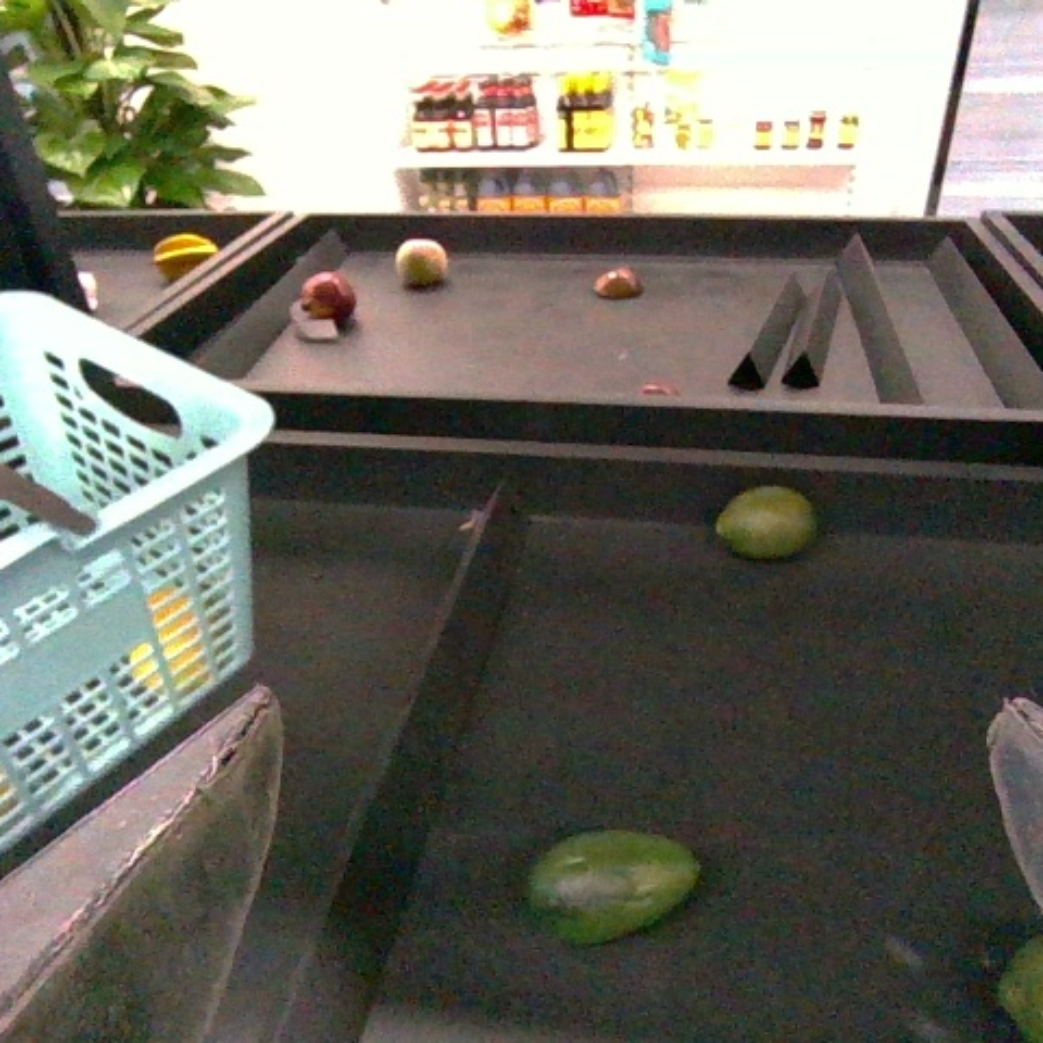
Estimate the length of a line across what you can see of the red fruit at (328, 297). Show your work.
Physical span: about 7.6 cm
Opposite edges: (310, 278), (348, 317)
Span in the image = sqrt((348 - 310)^2 + (317 - 278)^2) = 54 px
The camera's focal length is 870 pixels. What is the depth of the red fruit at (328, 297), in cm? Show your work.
Depth = focal length * physical span / span in the image = 870 * 7.6 / 54 = 122.4 cm
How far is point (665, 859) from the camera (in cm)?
50.9
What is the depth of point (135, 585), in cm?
43.9
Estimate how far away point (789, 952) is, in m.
0.499
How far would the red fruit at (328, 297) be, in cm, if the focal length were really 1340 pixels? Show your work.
Depth = focal length * physical span / span in the image = 1340 * 7.6 / 54 = 188.6 cm
